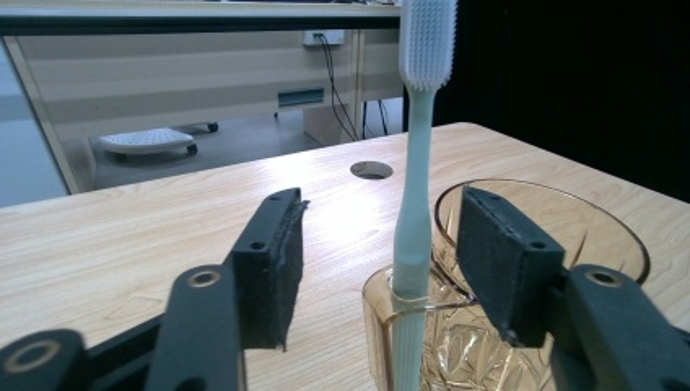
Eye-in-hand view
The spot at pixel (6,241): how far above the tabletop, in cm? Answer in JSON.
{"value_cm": 0.0}
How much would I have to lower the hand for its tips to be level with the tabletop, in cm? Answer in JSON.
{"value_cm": 11.5}
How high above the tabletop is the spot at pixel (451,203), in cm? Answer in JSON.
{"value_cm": 9.5}
